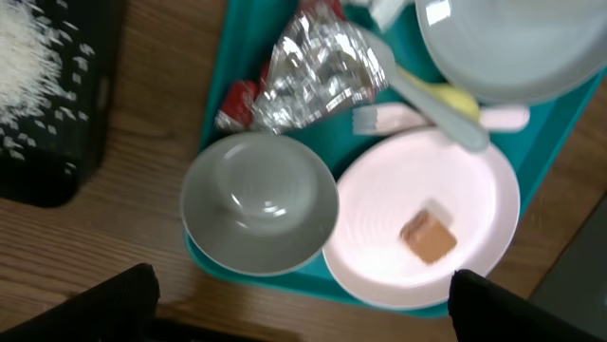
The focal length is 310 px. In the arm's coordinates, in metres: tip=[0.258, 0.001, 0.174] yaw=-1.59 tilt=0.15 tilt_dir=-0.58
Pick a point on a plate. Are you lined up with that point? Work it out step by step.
Plate: at (415, 174)
Spot straight below the gripper: (287, 147)
Gap right in the image ≈ 0.118 m
Gap up in the image ≈ -0.029 m
Image right, in the arm's axes = (cos(yaw), sin(yaw)) = (cos(-1.59), sin(-1.59)) = (-0.019, -1.000)
Image up, in the arm's axes = (-sin(yaw), cos(yaw)) = (1.000, -0.019)
Move = gap right · image right + gap up · image up = 0.118 · (-0.019, -1.000) + (-0.029) · (1.000, -0.019) = (-0.031, -0.117) m
New position = tip + move = (0.258, 0.001) + (-0.031, -0.117) = (0.227, -0.116) m
Distance to move = √((-0.031)² + (-0.117)²) = 0.121 m
Lined up (within 0.02 m)? 0.121 ≥ 0.02, so no
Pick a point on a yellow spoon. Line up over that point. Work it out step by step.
Yellow spoon: at (453, 95)
Spot straight below the gripper: (287, 147)
Gap right in the image ≈ 0.132 m
Gap up in the image ≈ 0.044 m
Image right, in the arm's axes = (cos(yaw), sin(yaw)) = (cos(-1.59), sin(-1.59)) = (-0.019, -1.000)
Image up, in the arm's axes = (-sin(yaw), cos(yaw)) = (1.000, -0.019)
Move = gap right · image right + gap up · image up = 0.132 · (-0.019, -1.000) + 0.044 · (1.000, -0.019) = (0.041, -0.133) m
New position = tip + move = (0.258, 0.001) + (0.041, -0.133) = (0.299, -0.132) m
Distance to move = √(0.041² + (-0.133)²) = 0.139 m
Already lined up (within 0.02 m)? 0.139 ≥ 0.02, so no
